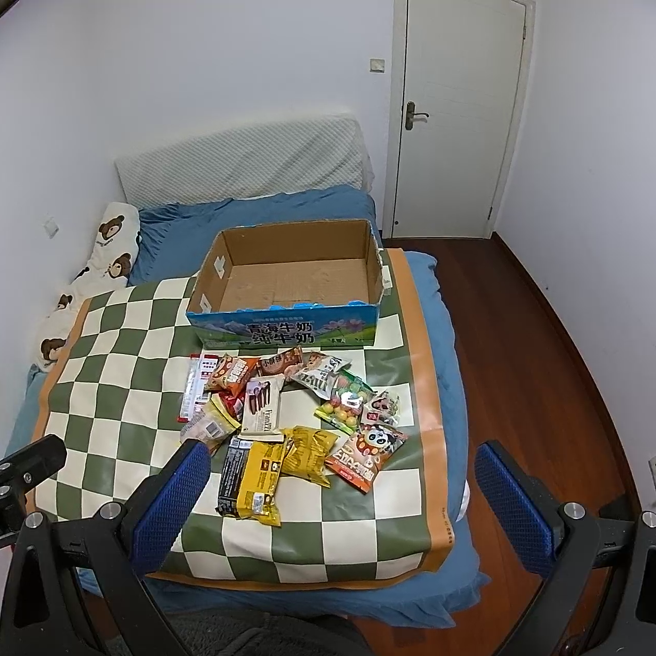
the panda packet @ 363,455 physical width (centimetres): 6.7
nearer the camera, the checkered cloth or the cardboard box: checkered cloth
